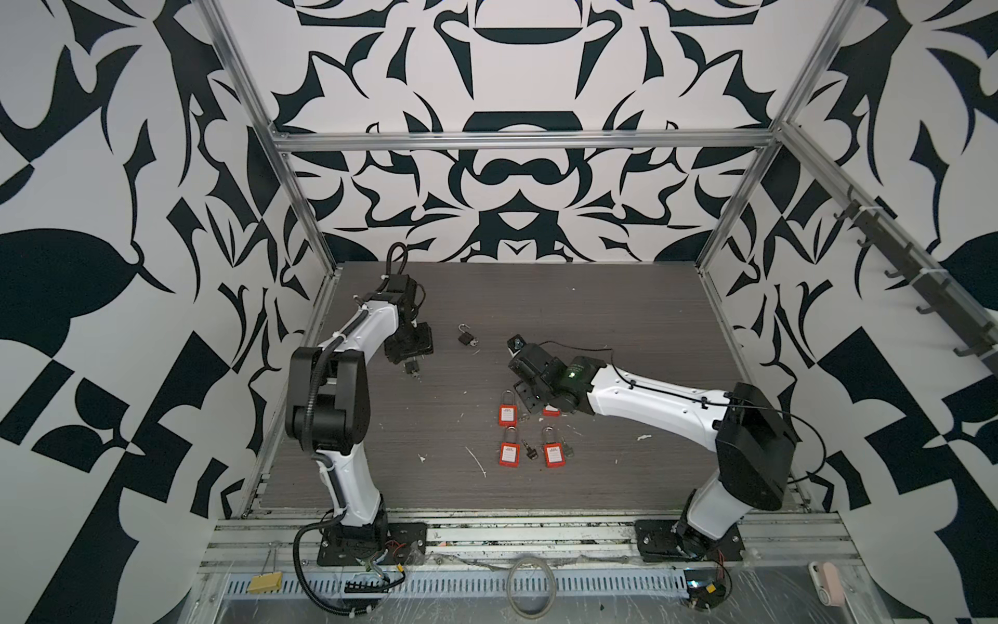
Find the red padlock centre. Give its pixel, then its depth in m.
(555, 456), 0.847 m
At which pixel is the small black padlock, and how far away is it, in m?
(466, 337), 1.065 m
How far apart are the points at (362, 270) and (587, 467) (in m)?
0.878
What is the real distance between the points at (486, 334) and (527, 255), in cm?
33.6
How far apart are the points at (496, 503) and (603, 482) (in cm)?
22.9
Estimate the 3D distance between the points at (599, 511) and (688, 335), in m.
0.536
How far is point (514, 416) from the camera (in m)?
0.903
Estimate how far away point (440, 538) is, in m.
0.763
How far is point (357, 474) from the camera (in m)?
0.591
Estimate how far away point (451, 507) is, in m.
0.800
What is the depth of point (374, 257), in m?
1.278
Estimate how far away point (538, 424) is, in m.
0.913
